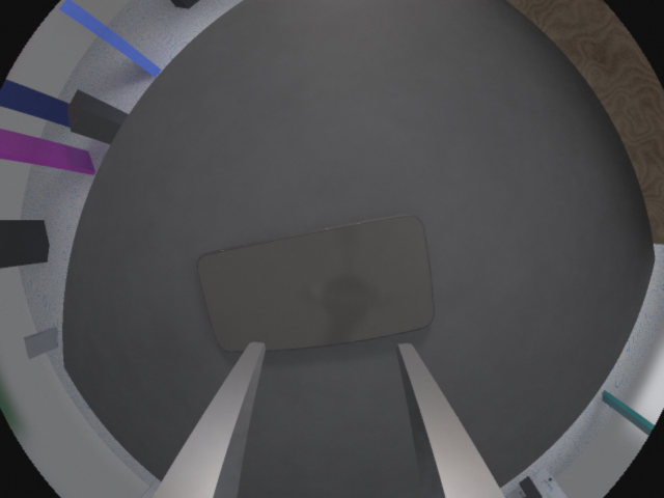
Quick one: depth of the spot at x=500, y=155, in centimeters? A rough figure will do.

about 13 cm

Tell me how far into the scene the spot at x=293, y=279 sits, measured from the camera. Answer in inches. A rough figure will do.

about 6 in

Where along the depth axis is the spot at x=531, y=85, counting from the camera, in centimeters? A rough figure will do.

about 12 cm

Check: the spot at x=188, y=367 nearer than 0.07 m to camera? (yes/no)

no

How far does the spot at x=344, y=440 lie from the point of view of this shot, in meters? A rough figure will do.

about 0.16 m

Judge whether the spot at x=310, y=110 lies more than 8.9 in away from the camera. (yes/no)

no

